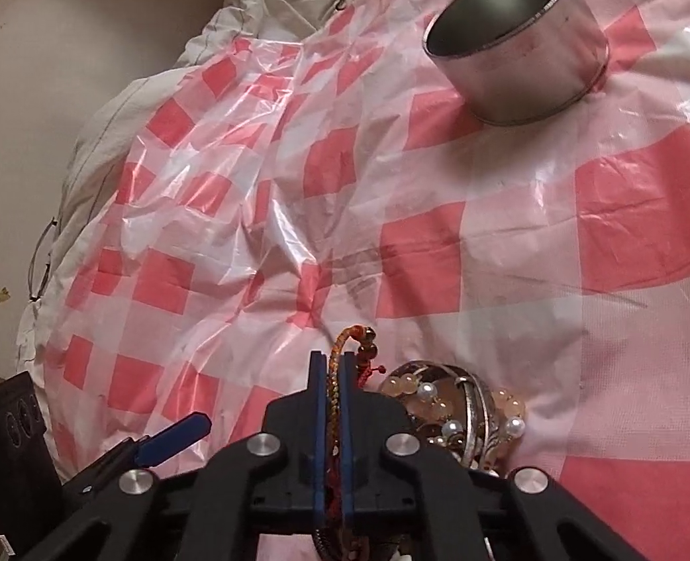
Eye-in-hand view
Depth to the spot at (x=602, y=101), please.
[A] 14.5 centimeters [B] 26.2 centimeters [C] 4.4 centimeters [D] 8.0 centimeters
A
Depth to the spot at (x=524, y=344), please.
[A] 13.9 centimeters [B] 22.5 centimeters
A
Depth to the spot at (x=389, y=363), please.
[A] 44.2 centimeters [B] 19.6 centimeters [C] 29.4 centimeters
B
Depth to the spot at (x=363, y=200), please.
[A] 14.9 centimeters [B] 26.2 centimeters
B
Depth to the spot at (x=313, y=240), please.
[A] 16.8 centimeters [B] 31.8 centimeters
B
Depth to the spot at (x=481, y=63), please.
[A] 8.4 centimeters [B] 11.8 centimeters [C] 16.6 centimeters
C
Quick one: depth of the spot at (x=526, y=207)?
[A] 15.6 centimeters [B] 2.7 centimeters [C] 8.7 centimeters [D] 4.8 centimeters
A
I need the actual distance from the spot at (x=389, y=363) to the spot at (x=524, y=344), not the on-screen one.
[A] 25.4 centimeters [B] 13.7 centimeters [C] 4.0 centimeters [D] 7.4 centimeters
D
